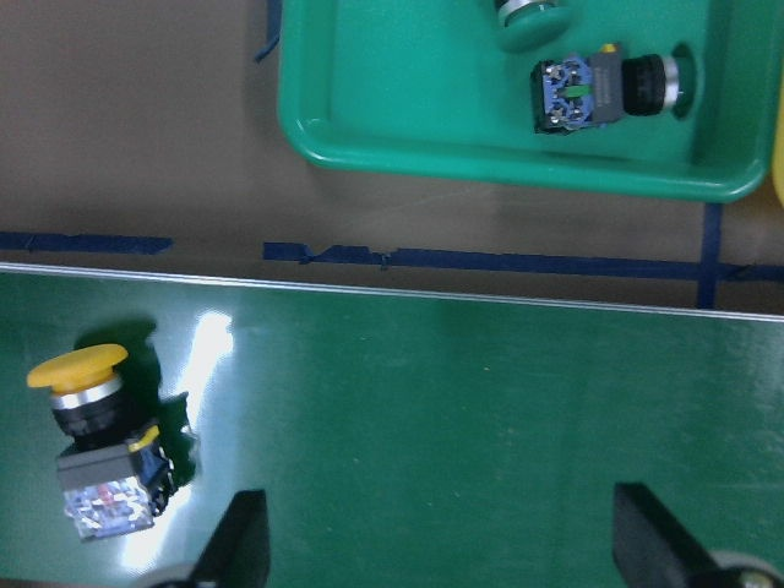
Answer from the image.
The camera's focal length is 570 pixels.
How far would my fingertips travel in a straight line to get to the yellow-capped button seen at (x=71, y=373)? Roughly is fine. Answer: 17 cm.
